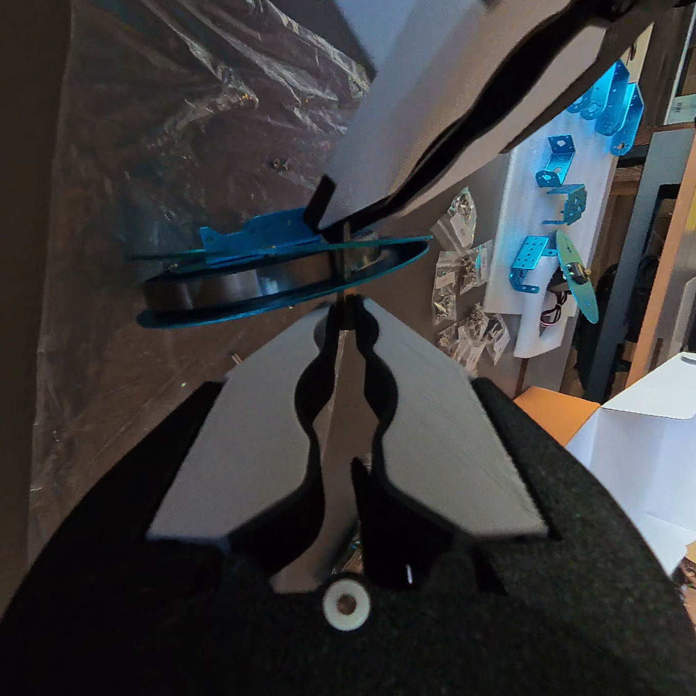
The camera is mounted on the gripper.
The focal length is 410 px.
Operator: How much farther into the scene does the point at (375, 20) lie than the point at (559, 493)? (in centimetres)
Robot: ~3.4 centimetres
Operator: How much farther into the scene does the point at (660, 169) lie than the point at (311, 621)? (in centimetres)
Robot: ~103.4 centimetres
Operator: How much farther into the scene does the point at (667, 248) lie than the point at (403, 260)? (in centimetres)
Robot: ~89.7 centimetres
